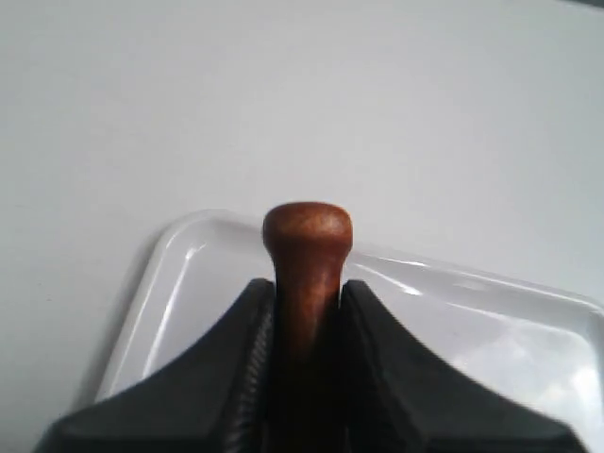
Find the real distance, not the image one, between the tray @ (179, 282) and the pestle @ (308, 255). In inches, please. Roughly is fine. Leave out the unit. 6
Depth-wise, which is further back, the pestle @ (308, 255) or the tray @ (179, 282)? tray
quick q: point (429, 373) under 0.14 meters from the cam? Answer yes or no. yes
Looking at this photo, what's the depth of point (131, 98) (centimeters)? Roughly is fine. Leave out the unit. 31
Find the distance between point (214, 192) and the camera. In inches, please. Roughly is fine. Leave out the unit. 11
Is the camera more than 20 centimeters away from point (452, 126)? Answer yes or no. yes
